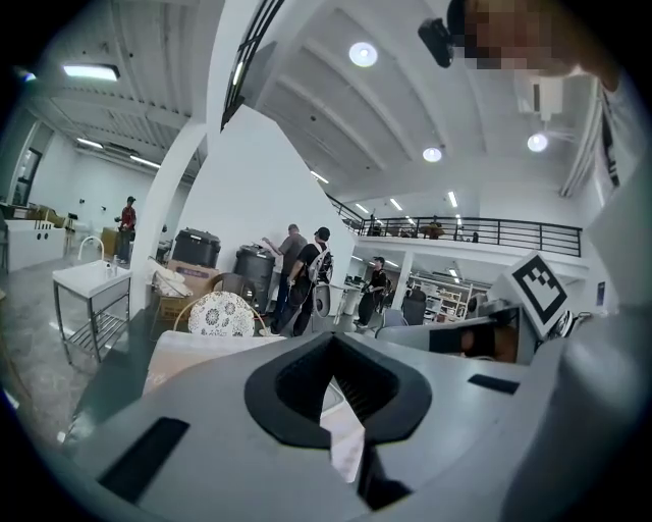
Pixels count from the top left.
The range from the camera to the spot at [363, 237] is 19.9 feet.
From the lens, the spot at [215, 150] is about 6.2 feet away.
The real-world distance between the spot at [215, 213] and the spot at [262, 289] is approximately 4.8 feet.
In camera coordinates, the spot at [223, 216] has a depth of 7.2 feet.
